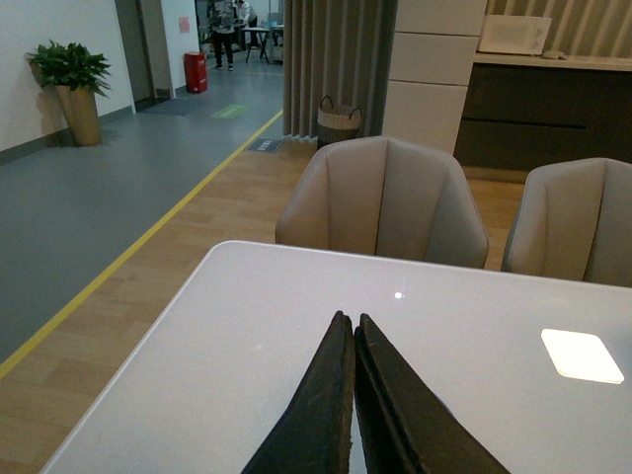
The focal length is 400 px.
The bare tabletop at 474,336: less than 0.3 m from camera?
No

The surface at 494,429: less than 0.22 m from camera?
No

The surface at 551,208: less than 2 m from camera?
Yes

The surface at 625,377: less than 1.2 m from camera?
Yes

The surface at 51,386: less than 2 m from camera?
Yes

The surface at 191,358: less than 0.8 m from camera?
Yes

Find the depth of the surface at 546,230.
0.847 m

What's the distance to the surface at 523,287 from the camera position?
0.731 m

